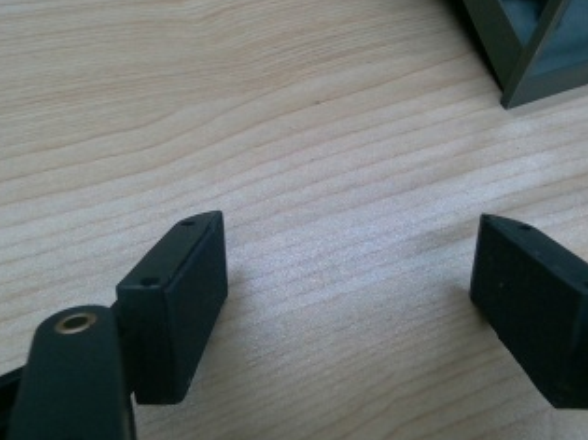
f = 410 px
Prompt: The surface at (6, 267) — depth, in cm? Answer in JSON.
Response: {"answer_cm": 11.6}

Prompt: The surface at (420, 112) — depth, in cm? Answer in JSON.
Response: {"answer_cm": 13.9}

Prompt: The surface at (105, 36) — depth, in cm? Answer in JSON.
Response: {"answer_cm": 16.2}

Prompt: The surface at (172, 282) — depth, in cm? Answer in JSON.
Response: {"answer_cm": 6.6}

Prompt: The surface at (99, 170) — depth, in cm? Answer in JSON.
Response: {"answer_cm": 13.1}

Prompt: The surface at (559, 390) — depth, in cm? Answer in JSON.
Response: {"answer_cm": 6.6}

